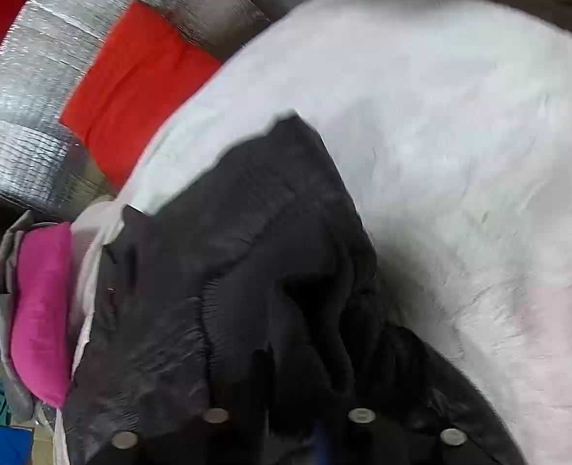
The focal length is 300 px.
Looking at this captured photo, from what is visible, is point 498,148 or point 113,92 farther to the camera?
point 113,92

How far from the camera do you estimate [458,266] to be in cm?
12.6

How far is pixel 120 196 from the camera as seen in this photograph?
53.2 cm

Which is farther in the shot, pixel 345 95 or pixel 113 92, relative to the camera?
pixel 113 92

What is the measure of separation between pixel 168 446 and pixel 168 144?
0.483m

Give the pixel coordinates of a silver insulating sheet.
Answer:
(50, 98)

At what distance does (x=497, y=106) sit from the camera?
14.2 centimetres

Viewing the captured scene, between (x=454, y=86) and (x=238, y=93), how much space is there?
10.93 inches

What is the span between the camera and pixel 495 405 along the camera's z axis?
88 mm

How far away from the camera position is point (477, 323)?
10.9cm

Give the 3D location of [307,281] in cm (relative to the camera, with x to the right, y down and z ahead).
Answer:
(0.9, 2.1, 12.4)

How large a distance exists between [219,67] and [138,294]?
0.509 meters

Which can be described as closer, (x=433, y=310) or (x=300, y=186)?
(x=433, y=310)

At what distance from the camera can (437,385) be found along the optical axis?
97 mm

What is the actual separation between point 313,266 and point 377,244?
0.175ft

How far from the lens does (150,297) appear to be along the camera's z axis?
240 millimetres

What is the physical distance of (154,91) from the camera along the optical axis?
0.556m

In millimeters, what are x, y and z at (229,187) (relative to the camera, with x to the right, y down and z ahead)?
(-39, -31, 204)
